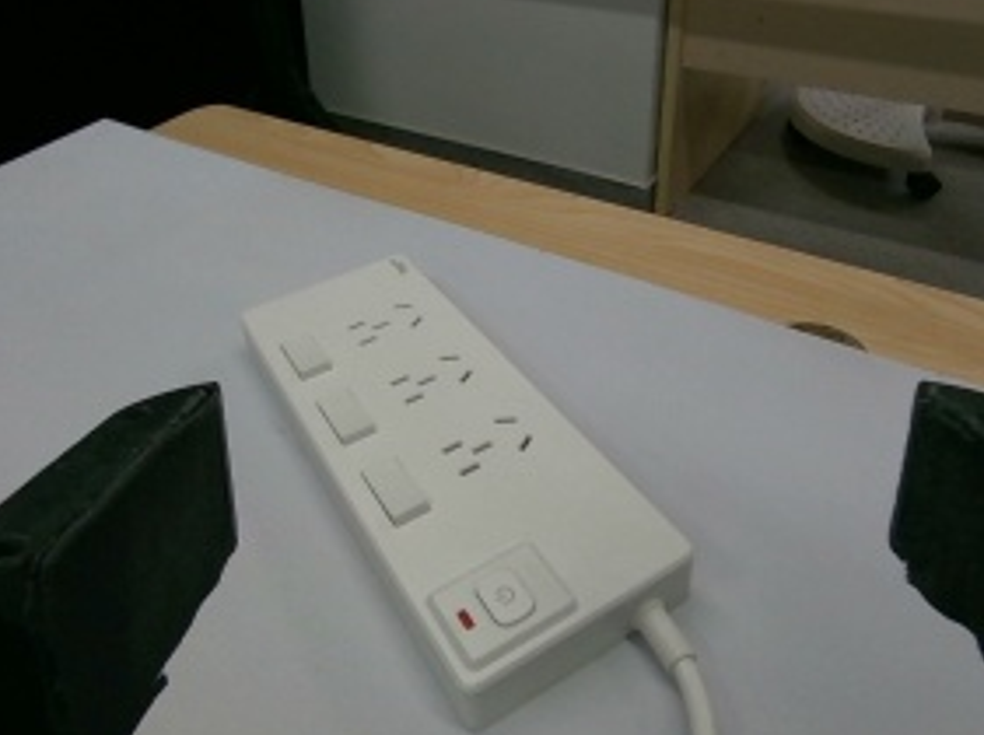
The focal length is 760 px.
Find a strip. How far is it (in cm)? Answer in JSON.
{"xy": [456, 470], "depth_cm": 26.9}
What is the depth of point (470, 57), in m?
1.620
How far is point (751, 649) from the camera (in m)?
0.239
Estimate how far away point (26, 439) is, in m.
0.331
